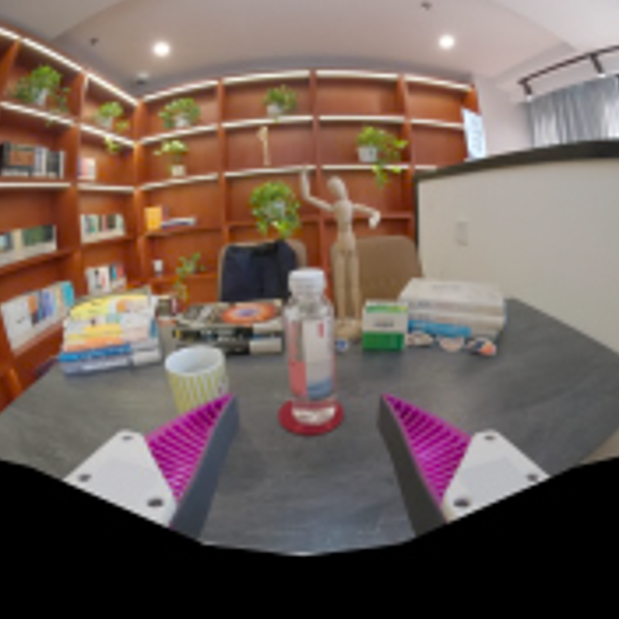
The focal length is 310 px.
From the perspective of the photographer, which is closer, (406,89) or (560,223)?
(560,223)

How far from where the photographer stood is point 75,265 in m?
1.56

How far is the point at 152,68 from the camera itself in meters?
1.68

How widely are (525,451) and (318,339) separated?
0.30 m

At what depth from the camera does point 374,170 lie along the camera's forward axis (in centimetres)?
244.4

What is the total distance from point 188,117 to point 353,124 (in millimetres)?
1453

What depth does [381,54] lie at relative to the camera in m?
1.86

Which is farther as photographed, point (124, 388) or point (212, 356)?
point (124, 388)

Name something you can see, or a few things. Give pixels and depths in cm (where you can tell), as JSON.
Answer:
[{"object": "small red coaster", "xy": [290, 420], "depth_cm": 39.1}, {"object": "pale green cup", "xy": [198, 381], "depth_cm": 33.8}, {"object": "grey table", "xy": [543, 378], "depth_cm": 38.9}, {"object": "clear plastic water bottle", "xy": [311, 342]}]

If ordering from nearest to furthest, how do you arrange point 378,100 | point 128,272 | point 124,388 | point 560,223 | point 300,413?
point 300,413
point 124,388
point 560,223
point 378,100
point 128,272

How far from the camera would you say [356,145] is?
2.40m

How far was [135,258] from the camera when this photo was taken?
2.54m

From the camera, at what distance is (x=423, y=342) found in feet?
1.91

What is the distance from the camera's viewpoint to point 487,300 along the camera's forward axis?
55.4 centimetres

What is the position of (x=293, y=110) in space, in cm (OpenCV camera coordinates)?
(-13.0, -166.9, 220.7)

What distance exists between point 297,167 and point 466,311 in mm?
2219

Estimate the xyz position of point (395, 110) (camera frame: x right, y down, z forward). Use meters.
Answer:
(0.803, -1.782, 2.291)

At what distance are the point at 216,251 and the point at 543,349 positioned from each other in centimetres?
264.9
